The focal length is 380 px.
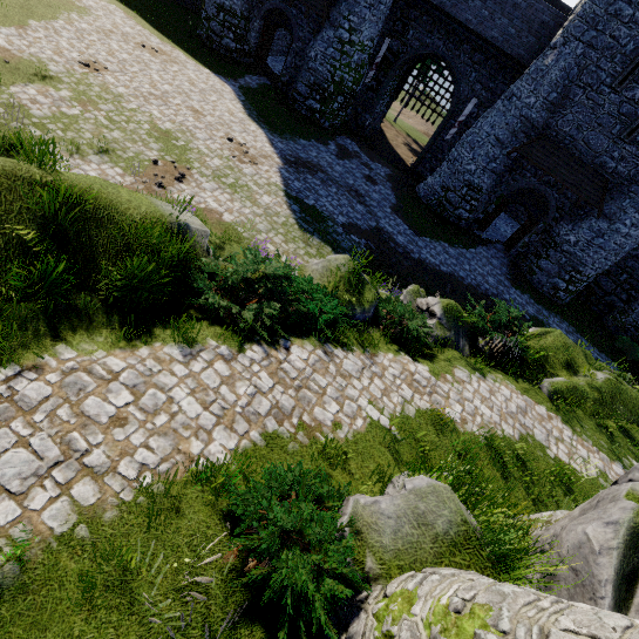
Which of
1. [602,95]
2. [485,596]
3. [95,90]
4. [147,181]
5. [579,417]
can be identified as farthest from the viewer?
[602,95]

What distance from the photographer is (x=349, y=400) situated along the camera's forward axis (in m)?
8.03

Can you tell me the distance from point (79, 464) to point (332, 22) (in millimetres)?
27437

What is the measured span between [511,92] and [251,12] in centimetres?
1756

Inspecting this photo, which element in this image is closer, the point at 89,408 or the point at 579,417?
the point at 89,408

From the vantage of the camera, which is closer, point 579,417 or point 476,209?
point 579,417

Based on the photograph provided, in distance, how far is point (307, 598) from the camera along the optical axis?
14.2ft

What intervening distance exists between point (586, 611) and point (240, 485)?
149 inches

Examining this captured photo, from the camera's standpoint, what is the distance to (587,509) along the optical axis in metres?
5.79

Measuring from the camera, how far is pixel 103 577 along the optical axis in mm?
4041

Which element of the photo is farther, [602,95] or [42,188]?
[602,95]

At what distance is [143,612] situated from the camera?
402 centimetres

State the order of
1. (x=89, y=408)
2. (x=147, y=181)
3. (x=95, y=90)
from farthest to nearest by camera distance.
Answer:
(x=95, y=90)
(x=147, y=181)
(x=89, y=408)

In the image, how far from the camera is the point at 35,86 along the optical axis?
14.0 m

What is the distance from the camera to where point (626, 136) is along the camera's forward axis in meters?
20.4

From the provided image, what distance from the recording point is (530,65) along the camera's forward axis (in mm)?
21365

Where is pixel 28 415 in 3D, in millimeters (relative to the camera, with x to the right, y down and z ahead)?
(-3751, 1241, 4673)

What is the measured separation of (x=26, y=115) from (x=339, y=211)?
41.7 ft

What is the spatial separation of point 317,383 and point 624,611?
17.6 ft

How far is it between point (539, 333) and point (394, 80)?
74.7ft

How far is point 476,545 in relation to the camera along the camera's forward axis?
5.22 meters

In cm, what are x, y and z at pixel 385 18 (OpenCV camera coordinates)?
(397, -1847, 2342)

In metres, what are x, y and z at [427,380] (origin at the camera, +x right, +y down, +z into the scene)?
(2.81, 1.61, 9.96)
